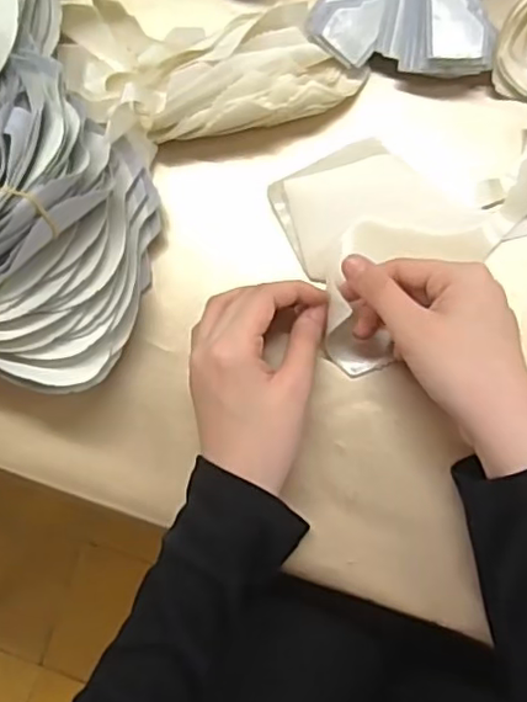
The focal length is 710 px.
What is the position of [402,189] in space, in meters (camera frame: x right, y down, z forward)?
(0.085, -0.100, 0.434)

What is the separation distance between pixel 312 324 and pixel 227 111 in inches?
5.48

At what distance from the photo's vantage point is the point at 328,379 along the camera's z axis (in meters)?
0.430

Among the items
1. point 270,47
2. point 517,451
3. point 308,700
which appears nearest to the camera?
point 517,451

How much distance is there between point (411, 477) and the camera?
0.417m

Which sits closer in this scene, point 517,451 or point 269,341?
point 517,451

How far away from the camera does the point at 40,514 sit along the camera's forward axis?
1.142 meters

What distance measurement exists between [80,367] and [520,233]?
27.3cm

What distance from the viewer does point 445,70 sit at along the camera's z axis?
1.409ft

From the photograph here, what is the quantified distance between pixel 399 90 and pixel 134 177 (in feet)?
0.592

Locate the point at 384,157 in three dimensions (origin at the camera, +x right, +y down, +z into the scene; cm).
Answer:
(7.5, -12.0, 43.5)

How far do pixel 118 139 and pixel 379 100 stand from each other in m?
0.168

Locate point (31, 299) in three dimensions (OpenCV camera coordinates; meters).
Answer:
(-0.133, -0.030, 0.405)

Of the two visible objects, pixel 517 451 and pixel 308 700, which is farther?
pixel 308 700

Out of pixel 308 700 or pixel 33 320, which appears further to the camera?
pixel 308 700

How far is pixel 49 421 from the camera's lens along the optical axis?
1.455 feet

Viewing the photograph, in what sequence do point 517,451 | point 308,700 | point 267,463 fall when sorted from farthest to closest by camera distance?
1. point 308,700
2. point 267,463
3. point 517,451

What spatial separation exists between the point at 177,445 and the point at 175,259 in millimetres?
118

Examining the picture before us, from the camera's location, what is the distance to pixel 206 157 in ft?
1.511

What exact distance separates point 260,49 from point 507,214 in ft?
0.587

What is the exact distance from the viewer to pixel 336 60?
0.444m

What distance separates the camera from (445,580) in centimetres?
40.8

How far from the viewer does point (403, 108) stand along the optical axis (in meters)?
0.452
